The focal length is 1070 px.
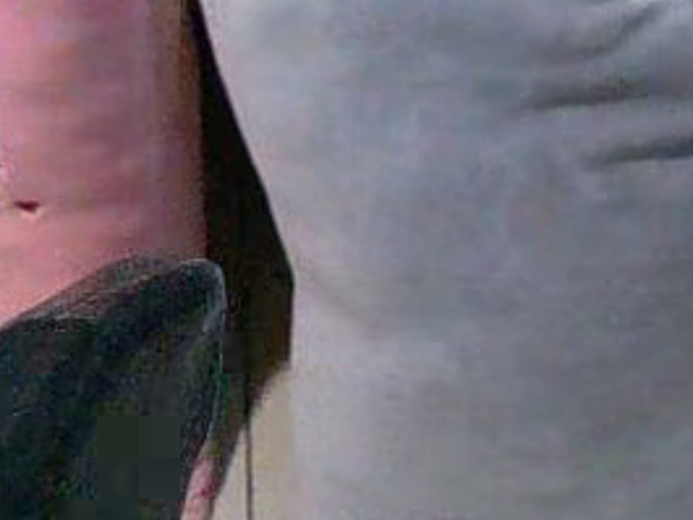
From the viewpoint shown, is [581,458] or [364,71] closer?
[364,71]

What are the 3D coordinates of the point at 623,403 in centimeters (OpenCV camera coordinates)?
(10.9, 5.7, 40.9)

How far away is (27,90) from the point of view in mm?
400

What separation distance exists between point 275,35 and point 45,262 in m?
0.180

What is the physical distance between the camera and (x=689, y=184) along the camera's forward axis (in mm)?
341

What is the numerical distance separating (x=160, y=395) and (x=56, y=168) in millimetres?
359

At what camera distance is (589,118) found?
0.323m

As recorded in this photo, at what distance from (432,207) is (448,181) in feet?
0.042

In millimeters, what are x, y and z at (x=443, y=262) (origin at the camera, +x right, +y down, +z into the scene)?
(34, 1, 366)

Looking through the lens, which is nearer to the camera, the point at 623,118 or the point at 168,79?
the point at 623,118

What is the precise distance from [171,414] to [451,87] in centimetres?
24.3

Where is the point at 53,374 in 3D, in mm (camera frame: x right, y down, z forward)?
(-20, 8, 75)

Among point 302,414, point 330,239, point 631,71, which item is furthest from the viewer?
point 302,414

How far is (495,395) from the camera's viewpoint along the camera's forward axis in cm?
40.4

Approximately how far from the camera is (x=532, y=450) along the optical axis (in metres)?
0.426

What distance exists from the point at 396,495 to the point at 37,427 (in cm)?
41.0

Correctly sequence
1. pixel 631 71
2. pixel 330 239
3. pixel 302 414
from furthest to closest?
pixel 302 414, pixel 330 239, pixel 631 71

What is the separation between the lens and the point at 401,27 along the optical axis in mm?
315

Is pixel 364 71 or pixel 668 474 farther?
pixel 668 474

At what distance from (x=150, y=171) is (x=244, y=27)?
0.390ft

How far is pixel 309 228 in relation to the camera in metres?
0.392

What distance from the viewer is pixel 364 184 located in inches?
14.02

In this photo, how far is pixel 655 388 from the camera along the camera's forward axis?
405 millimetres
